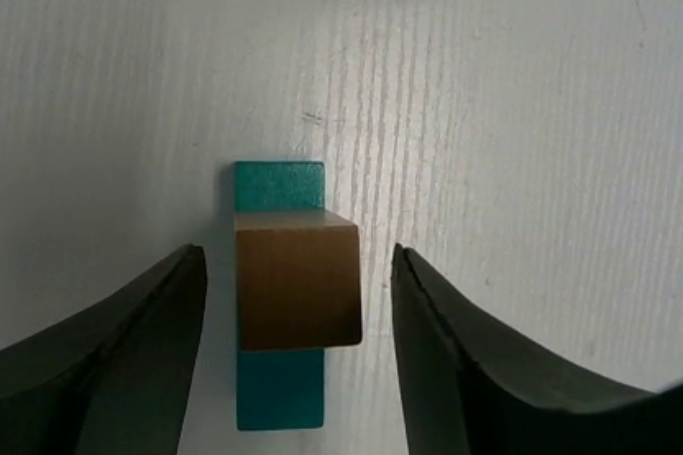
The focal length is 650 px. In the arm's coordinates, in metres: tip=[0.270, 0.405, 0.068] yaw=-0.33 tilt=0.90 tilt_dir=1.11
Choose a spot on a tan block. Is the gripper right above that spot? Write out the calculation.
Tan block: at (296, 255)
Going straight down, the gripper lands at: (296, 262)
Error right in the image ≈ -0.003 m
Error up in the image ≈ 0.004 m
Image right, in the arm's axes = (cos(yaw), sin(yaw)) = (cos(-0.33), sin(-0.33)) = (0.946, -0.324)
Image up, in the arm's axes = (-sin(yaw), cos(yaw)) = (0.324, 0.946)
Move = error right × image right + error up × image up = -0.003 × (0.946, -0.324) + 0.004 × (0.324, 0.946) = (-0.002, 0.005) m
New position = tip + move = (0.270, 0.405) + (-0.002, 0.005) = (0.268, 0.410) m
Distance to move = √((-0.002)² + 0.005²) = 0.005 m
Lined up (within 0.02 m)? 0.005 < 0.02, so yes
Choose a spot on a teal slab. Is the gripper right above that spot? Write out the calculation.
Teal slab: at (278, 385)
Going straight down, the gripper lands at: (296, 262)
Error right in the image ≈ -0.001 m
Error up in the image ≈ -0.037 m
Image right, in the arm's axes = (cos(yaw), sin(yaw)) = (cos(-0.33), sin(-0.33)) = (0.946, -0.324)
Image up, in the arm's axes = (-sin(yaw), cos(yaw)) = (0.324, 0.946)
Move = error right × image right + error up × image up = -0.001 × (0.946, -0.324) + (-0.037) × (0.324, 0.946) = (-0.013, -0.035) m
New position = tip + move = (0.270, 0.405) + (-0.013, -0.035) = (0.257, 0.370) m
Distance to move = √((-0.013)² + (-0.035)²) = 0.037 m
Lined up (within 0.02 m)? 0.037 ≥ 0.02, so no
